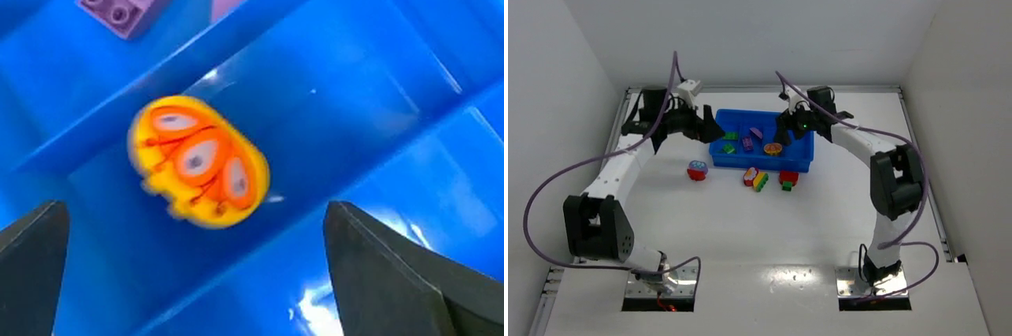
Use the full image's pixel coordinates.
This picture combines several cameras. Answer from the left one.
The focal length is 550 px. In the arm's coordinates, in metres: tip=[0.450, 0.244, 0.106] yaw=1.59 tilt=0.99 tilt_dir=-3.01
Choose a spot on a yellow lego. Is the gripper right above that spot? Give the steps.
Yellow lego: pixel (198, 160)
Spot straight below the gripper: (228, 212)
Gap right in the picture ~ -0.013 m
Gap up in the picture ~ 0.021 m
Picture right, in the arm's axes = (cos(yaw), sin(yaw)) = (cos(1.59), sin(1.59)) = (-0.019, 1.000)
Picture up, in the arm's axes = (-sin(yaw), cos(yaw)) = (-1.000, -0.019)
Move = gap right * picture right + gap up * picture up = -0.013 * (-0.019, 1.000) + 0.021 * (-1.000, -0.019) = (-0.021, -0.013) m
Target = tip + move = (0.450, 0.244) + (-0.021, -0.013) = (0.429, 0.231) m
Length of the move = sqrt((-0.021)**2 + (-0.013)**2) = 0.025 m
Lined up (within 0.02 m)? 0.025 >= 0.02, so no
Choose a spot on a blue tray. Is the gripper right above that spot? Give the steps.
Blue tray: pixel (376, 74)
Spot straight below the gripper: (228, 212)
Gap right in the picture ~ 0.067 m
Gap up in the picture ~ 0.063 m
Picture right, in the arm's axes = (cos(yaw), sin(yaw)) = (cos(1.59), sin(1.59)) = (-0.019, 1.000)
Picture up, in the arm's axes = (-sin(yaw), cos(yaw)) = (-1.000, -0.019)
Move = gap right * picture right + gap up * picture up = 0.067 * (-0.019, 1.000) + 0.063 * (-1.000, -0.019) = (-0.064, 0.066) m
Target = tip + move = (0.450, 0.244) + (-0.064, 0.066) = (0.386, 0.310) m
Length of the move = sqrt((-0.064)**2 + 0.066**2) = 0.092 m
Lined up (within 0.02 m)? 0.092 >= 0.02, so no
